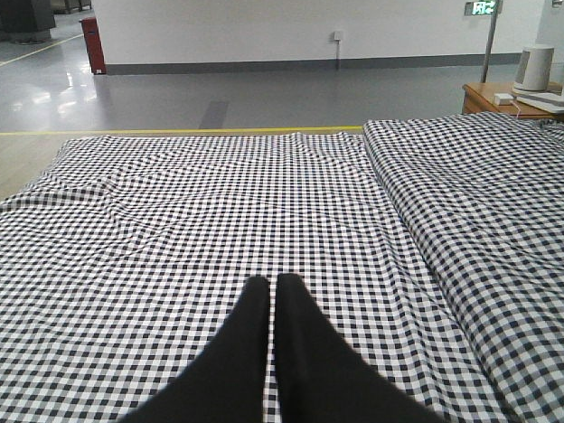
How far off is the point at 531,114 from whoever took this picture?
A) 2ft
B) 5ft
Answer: B)
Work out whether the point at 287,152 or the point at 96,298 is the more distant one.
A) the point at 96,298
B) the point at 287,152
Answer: B)
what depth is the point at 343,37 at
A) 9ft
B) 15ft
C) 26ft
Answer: B)
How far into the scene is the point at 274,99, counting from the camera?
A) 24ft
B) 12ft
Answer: B)
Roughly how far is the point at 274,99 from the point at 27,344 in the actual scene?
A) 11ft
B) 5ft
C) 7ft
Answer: A)
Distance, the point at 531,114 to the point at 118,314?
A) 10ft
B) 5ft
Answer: B)
